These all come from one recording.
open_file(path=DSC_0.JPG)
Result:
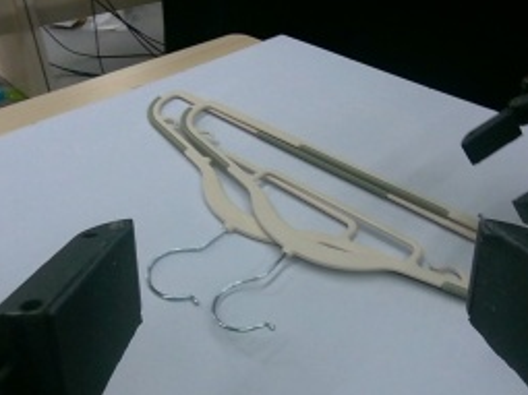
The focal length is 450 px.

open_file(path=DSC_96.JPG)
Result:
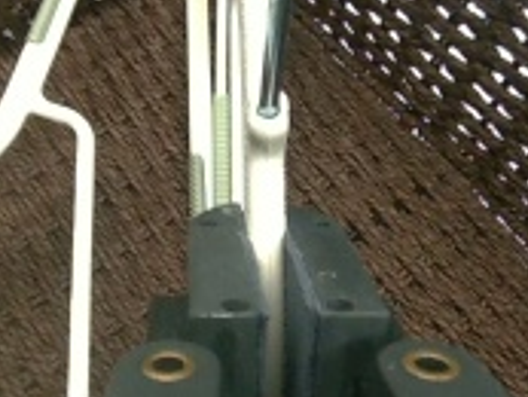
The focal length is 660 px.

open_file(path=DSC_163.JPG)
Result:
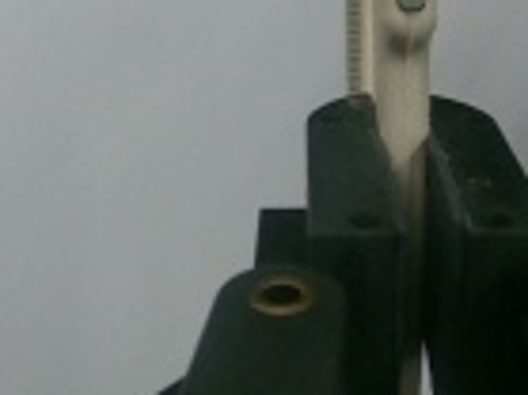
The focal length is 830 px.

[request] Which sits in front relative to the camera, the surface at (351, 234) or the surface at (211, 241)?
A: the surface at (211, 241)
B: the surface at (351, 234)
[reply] B
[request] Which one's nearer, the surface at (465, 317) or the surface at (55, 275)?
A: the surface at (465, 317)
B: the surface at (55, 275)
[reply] A
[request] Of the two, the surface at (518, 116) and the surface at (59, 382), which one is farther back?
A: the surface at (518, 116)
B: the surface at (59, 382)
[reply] A
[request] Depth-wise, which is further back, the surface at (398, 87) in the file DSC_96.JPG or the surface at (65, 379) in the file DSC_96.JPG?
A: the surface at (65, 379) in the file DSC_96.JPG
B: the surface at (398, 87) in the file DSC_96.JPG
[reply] B
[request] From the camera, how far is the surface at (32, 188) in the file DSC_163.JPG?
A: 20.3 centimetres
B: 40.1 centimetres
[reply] B
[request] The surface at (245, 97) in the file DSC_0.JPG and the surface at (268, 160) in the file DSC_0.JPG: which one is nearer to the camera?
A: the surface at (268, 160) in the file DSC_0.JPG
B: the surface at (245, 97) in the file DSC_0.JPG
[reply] A
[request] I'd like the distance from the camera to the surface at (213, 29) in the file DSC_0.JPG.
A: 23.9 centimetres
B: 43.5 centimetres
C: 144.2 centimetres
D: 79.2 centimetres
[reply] C
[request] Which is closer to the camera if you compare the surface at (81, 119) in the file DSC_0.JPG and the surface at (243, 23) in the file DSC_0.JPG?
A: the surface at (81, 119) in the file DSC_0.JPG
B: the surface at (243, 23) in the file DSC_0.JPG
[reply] A
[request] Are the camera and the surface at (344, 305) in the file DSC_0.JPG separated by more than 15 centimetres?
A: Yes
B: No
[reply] A
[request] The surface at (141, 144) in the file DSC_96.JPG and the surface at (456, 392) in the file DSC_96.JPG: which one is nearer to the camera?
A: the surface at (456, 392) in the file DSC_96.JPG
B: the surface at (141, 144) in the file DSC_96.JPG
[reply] A
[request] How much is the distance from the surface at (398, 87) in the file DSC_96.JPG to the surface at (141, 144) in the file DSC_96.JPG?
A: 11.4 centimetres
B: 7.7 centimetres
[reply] A
